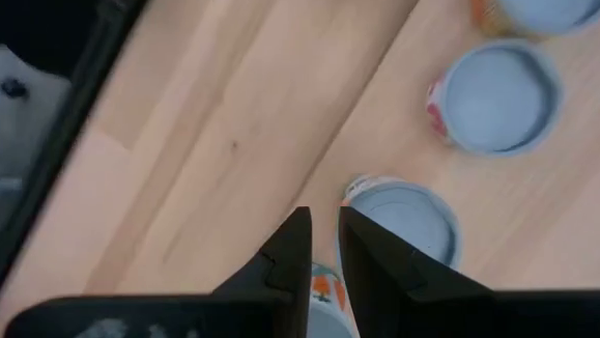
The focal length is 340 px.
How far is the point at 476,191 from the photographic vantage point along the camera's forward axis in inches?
8.70

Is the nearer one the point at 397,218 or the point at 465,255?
the point at 397,218

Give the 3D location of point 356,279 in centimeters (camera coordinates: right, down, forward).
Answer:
(1.4, 2.8, 8.5)

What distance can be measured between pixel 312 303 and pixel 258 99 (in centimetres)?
16.3

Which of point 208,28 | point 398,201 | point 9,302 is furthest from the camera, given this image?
point 9,302

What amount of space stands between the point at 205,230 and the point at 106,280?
0.109m

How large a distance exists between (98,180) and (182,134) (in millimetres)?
91

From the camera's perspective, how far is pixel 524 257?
0.730 feet

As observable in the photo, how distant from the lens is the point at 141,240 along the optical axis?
0.295m

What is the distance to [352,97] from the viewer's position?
0.263m

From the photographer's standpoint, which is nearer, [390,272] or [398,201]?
[390,272]

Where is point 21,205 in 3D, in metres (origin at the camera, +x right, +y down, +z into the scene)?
(-0.256, 0.034, 0.301)

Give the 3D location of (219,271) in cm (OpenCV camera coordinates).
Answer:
(-7.0, 8.8, 28.9)

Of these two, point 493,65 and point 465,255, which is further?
point 465,255

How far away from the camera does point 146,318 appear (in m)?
0.034

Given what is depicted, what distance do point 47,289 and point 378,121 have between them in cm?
33.7

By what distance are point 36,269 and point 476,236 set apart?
379mm

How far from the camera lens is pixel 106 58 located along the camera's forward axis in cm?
28.1

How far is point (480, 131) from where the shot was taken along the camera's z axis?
7.57 inches

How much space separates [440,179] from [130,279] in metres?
0.274

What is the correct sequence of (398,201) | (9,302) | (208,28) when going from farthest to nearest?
(9,302) → (208,28) → (398,201)

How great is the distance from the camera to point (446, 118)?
0.611ft

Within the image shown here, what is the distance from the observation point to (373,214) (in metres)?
0.175
